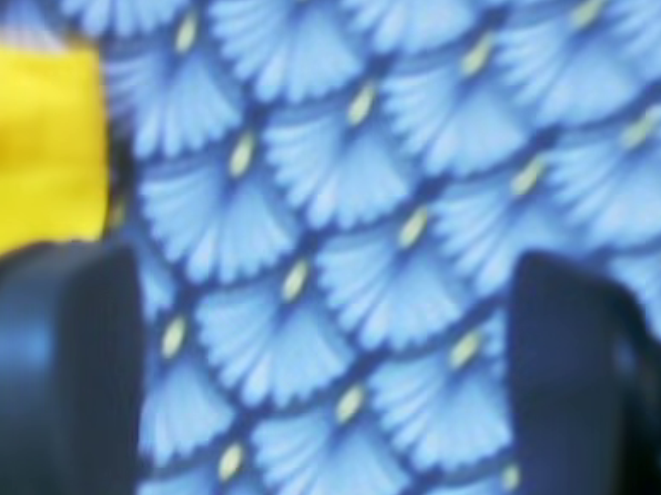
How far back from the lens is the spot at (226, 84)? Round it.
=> roughly 20 cm
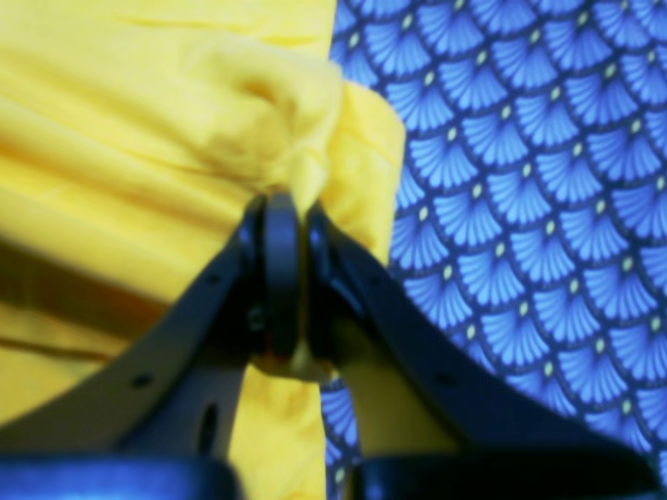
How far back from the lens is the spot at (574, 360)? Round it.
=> roughly 18 cm
